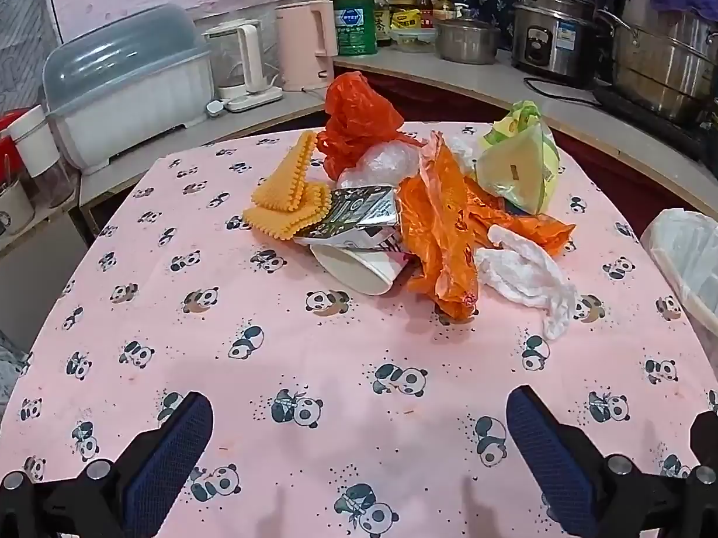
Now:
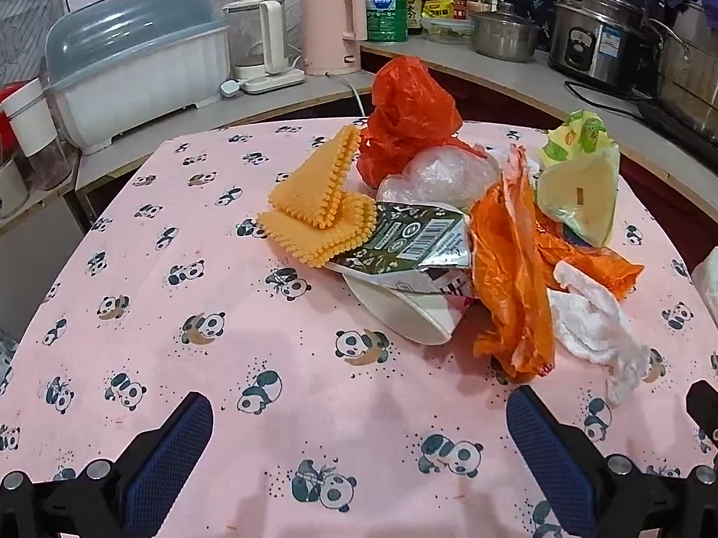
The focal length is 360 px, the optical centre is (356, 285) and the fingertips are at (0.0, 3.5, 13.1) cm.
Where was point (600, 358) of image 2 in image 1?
[534, 301]
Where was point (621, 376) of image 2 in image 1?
[555, 315]
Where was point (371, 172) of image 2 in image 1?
[333, 168]
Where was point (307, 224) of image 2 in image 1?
[279, 210]
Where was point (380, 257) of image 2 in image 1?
[333, 226]
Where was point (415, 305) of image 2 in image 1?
[362, 259]
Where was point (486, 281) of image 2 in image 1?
[411, 232]
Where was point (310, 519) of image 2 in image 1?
[286, 437]
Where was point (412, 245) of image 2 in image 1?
[355, 213]
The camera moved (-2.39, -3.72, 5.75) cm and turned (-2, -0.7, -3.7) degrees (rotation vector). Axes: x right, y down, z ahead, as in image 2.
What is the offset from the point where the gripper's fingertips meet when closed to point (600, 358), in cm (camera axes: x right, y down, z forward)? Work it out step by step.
In image 1: (534, 301)
Lens distortion: too large to triangulate
Depth ≈ 20.4 cm
Right of the camera ≈ 16.8 cm
Down from the camera ≈ 5.0 cm
Offset = (right, down, depth) - fingertips = (16.8, 5.0, 20.4) - (0.0, 3.5, 13.1) = (16.8, 1.5, 7.3) cm
Is that point where the fingertips would close? no
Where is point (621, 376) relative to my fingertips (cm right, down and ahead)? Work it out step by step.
In image 1: (555, 315)
Lens distortion: too large to triangulate
Depth ≈ 18.9 cm
Right of the camera ≈ 17.9 cm
Down from the camera ≈ 6.1 cm
Offset = (right, down, depth) - fingertips = (17.9, 6.1, 18.9) - (0.0, 3.5, 13.1) = (17.9, 2.6, 5.8) cm
Is that point where the fingertips would close? no
